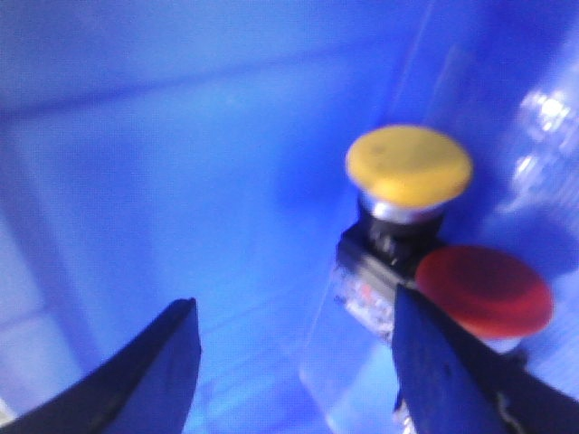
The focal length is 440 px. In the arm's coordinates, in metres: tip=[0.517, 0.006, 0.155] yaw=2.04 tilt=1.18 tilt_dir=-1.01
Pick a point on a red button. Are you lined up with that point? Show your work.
Red button: at (489, 291)
Going straight down, the gripper lands at: (463, 280)
Offset right in the picture: about 0.007 m
Offset up in the picture: about 0.000 m
Picture right, in the arm's axes = (cos(yaw), sin(yaw)) = (cos(2.04), sin(2.04)) = (-0.452, 0.892)
Picture up, in the arm's axes = (-sin(yaw), cos(yaw)) = (-0.892, -0.452)
Move = offset right * picture right + offset up * picture up = 0.007 * (-0.452, 0.892) + 0.000 * (-0.892, -0.452) = (-0.003, 0.006) m
Target = tip + move = (0.517, 0.006) + (-0.003, 0.006) = (0.514, 0.012) m
Distance to move = sqrt((-0.003)^2 + 0.006^2) = 0.007 m
Lined up (within 0.02 m)? 0.007 < 0.02, so yes
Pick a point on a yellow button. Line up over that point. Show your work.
Yellow button: at (409, 166)
Going straight down, the gripper lands at: (463, 280)
Offset right in the picture: about -0.019 m
Offset up in the picture: about 0.031 m
Picture right, in the arm's axes = (cos(yaw), sin(yaw)) = (cos(2.04), sin(2.04)) = (-0.452, 0.892)
Picture up, in the arm's axes = (-sin(yaw), cos(yaw)) = (-0.892, -0.452)
Move = offset right * picture right + offset up * picture up = -0.019 * (-0.452, 0.892) + 0.031 * (-0.892, -0.452) = (-0.019, -0.031) m
Target = tip + move = (0.517, 0.006) + (-0.019, -0.031) = (0.498, -0.025) m
Distance to move = sqrt((-0.019)^2 + (-0.031)^2) = 0.036 m
Lined up to begin with (within 0.02 m)? 0.036 >= 0.02, so no
